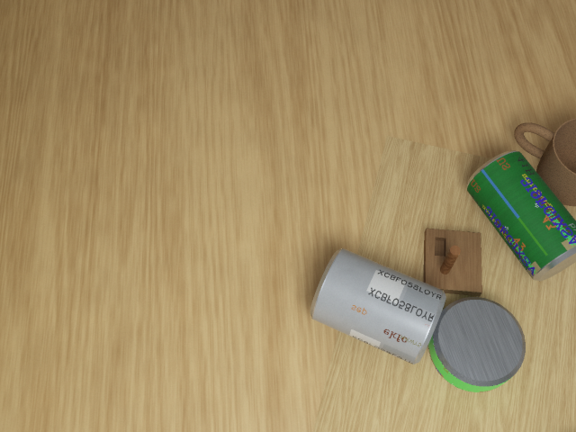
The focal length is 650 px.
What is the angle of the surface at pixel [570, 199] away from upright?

Around 3°.

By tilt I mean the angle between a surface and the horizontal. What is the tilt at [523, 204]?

Around 24°.

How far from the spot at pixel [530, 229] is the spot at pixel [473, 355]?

Around 5.3 inches.

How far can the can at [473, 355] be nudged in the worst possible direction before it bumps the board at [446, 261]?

Around 0.5 inches.

